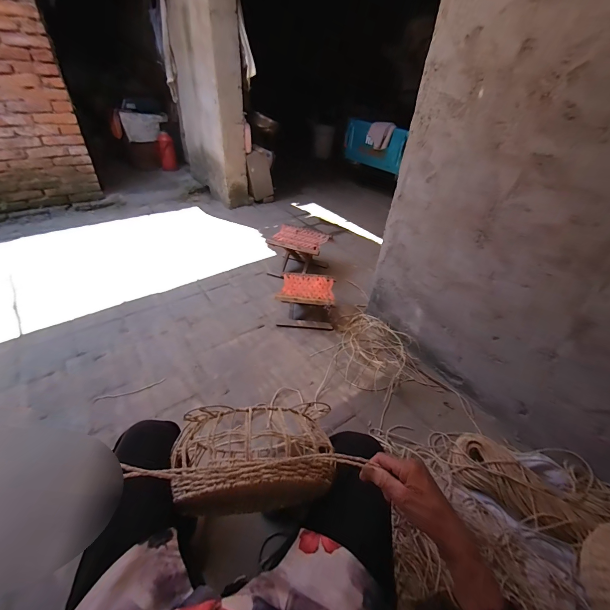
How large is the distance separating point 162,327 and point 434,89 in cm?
147.2

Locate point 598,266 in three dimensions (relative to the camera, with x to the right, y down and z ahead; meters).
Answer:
(0.774, -0.100, 0.791)

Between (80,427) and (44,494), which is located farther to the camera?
(80,427)

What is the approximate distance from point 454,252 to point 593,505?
2.917 ft

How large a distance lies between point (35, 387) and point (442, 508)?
1.474 metres

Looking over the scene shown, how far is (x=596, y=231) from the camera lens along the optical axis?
2.525ft

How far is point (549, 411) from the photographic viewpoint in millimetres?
1032

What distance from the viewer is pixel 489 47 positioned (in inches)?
31.67

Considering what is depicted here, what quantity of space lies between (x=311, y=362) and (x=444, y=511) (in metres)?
0.996

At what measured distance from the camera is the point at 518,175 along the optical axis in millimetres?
853

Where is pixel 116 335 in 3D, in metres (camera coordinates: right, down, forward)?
(-0.897, 0.144, 1.430)

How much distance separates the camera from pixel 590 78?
0.681 metres

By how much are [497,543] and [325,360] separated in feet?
2.652

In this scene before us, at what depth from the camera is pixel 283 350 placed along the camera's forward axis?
4.545 ft

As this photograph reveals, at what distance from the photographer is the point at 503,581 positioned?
81.1 cm

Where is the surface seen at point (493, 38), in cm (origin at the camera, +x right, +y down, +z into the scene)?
(49.7, -70.4, 79.2)

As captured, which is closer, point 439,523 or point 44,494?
point 439,523

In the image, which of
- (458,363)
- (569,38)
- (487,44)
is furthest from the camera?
(458,363)

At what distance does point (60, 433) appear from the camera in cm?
104.3

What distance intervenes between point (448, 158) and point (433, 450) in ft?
3.294

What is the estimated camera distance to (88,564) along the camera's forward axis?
40.2cm

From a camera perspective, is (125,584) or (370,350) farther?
(370,350)

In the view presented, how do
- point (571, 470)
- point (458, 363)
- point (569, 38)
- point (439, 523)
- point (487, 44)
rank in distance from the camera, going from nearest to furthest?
1. point (439, 523)
2. point (569, 38)
3. point (487, 44)
4. point (571, 470)
5. point (458, 363)
